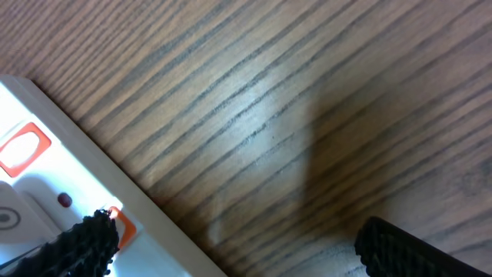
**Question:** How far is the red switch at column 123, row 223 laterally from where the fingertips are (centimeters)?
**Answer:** Left: 5.0 centimeters.

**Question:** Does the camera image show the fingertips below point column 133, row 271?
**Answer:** No.

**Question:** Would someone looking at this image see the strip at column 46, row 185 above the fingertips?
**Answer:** Yes.

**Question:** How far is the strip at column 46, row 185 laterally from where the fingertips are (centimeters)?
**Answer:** Left: 8.4 centimeters.

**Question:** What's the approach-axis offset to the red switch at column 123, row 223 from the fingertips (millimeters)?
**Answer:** 7 millimeters.

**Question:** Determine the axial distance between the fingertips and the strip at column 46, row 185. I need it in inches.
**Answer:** 0.6 inches.

